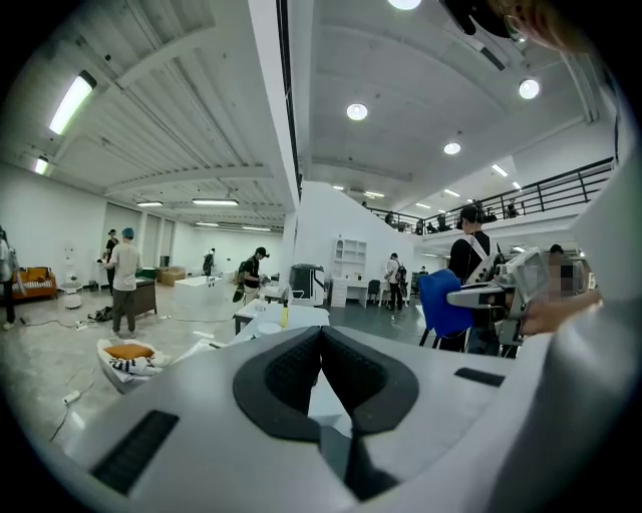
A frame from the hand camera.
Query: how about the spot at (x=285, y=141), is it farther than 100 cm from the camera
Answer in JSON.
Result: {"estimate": true}
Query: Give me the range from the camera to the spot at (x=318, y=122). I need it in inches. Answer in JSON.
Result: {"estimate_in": 160.7}
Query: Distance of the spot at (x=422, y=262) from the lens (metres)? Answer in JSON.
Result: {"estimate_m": 5.332}
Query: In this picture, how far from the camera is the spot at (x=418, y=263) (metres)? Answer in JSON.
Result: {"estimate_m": 5.308}
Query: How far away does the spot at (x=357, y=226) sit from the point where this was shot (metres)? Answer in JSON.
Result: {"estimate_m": 4.474}
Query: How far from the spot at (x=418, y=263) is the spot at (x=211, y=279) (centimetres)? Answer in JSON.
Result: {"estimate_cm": 739.1}
